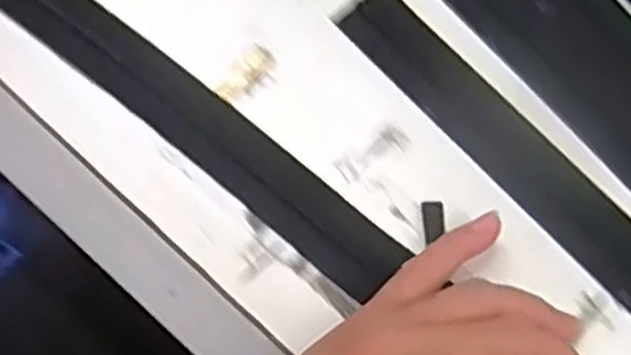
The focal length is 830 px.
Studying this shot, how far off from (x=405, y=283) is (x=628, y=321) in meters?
0.097

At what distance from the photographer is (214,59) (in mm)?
383

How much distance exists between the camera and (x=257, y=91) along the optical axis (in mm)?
381

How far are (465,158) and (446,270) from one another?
5.8cm

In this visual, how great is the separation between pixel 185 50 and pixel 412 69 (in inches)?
4.13

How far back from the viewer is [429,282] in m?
0.330

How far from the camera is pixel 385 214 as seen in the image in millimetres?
362

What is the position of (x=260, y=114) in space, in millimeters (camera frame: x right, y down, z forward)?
(-25, -28, 377)

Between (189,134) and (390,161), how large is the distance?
0.090m

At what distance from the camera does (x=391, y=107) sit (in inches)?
14.86

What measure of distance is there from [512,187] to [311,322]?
10.8cm

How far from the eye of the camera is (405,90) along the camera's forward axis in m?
0.381

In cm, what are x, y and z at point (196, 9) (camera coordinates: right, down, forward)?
(-5.6, -7.8, 39.3)

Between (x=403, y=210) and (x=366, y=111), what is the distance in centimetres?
4.9

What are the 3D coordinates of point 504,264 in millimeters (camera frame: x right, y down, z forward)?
(79, 37, 348)

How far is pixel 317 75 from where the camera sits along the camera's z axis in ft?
1.258

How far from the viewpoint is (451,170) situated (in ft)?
1.203

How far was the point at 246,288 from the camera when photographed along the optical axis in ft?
1.162
